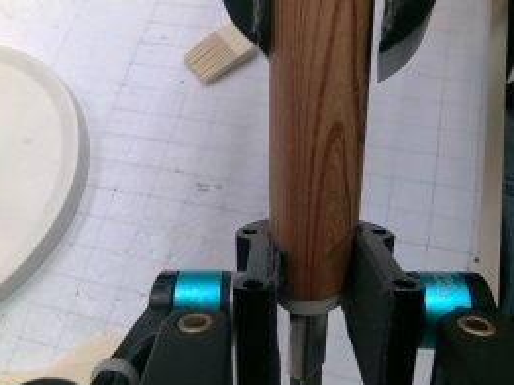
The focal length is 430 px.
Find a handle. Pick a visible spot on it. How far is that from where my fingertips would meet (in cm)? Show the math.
Where the fingertips would meet: pixel (307, 263), depth ≈ 11.4 cm
Handle: pixel (320, 36), depth ≈ 8.0 cm
Ahead = object depth − fingertip depth = 8.0 − 11.4 = -3.4 cm
Right of the fingertips ≈ 0.0 cm
Down from the fingertips ≈ -4.5 cm
Straight-line distance = √(ahead² + right² + down²) = √((-3.4)² + 0.0² + (-4.5)²) = 5.6 cm
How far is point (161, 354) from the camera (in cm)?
6.4
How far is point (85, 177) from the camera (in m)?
0.268
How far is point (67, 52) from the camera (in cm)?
30.9
